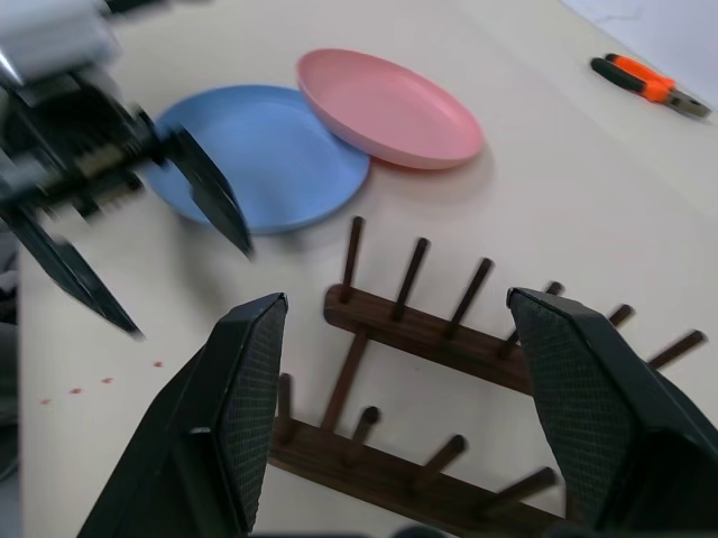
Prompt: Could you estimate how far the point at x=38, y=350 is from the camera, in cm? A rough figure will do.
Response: Roughly 27 cm

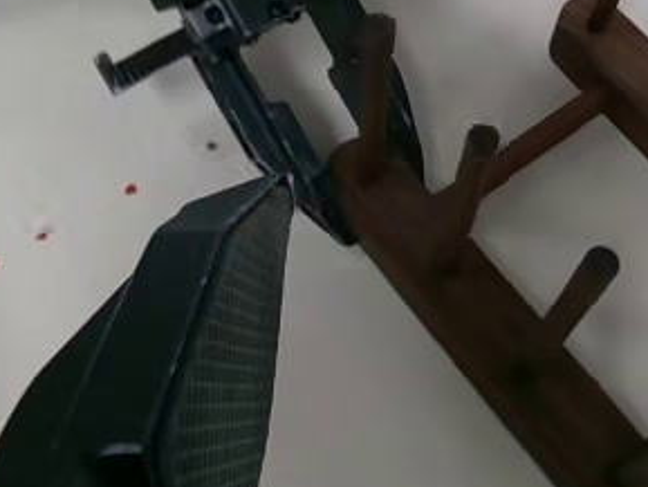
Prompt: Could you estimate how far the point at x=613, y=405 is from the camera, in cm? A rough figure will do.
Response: Roughly 25 cm

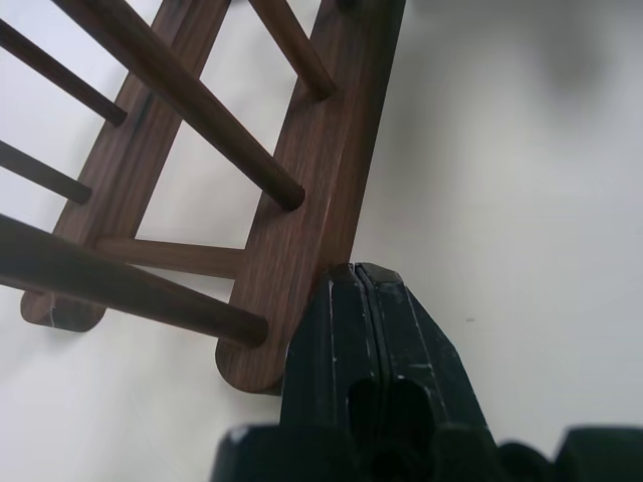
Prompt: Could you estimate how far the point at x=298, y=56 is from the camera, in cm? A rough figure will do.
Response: Roughly 11 cm

